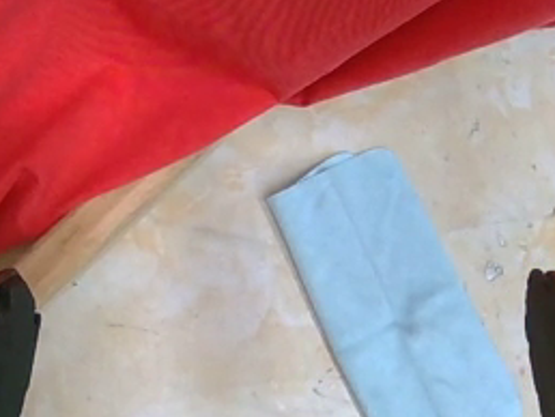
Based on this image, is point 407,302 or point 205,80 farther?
point 407,302

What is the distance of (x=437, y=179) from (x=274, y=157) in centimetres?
7.6

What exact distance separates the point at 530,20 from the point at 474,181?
6.61 inches

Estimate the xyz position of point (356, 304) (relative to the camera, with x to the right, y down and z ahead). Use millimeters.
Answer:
(33, 40, 355)

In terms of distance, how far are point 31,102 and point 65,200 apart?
0.035 m

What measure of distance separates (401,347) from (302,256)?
0.057m

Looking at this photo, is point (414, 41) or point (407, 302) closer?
point (414, 41)

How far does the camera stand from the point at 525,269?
0.380 metres

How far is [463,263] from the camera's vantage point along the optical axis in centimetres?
37.2

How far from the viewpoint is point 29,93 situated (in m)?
0.277

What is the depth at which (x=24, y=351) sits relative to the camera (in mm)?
146

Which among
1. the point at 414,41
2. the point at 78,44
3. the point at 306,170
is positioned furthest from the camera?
the point at 306,170

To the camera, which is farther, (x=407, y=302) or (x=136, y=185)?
(x=407, y=302)

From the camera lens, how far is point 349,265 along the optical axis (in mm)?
357

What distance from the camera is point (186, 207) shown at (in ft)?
1.127

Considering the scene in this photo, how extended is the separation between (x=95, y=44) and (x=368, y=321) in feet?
0.528

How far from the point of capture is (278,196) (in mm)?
353

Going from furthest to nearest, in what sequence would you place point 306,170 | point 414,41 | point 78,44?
point 306,170
point 78,44
point 414,41

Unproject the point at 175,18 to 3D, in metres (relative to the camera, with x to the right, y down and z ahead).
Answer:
(-0.033, -0.061, 0.267)

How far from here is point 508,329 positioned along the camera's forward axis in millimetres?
373

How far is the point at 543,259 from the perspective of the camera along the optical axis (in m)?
0.383

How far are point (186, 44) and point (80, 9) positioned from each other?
0.117ft

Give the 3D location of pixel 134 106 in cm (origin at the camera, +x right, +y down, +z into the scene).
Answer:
(-4.9, -3.5, 28.8)
